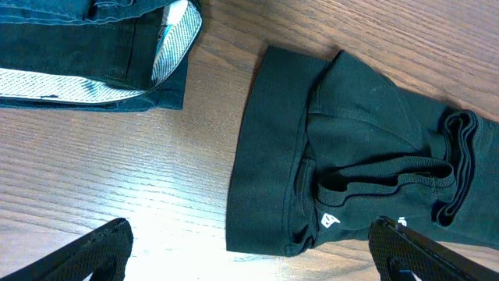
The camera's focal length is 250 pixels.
Question: The dark fabric near [104, 53] left of the gripper?
Answer: yes

Question: If the end effector travels 9 inches straight along where it's pointed, does it stop short of the dark fabric near [104, 53]?
Answer: no

Question: What is the up/down distance the TCP must travel in the tool frame to align with the dark fabric near [104, 53]?
Answer: 2.0 inches up

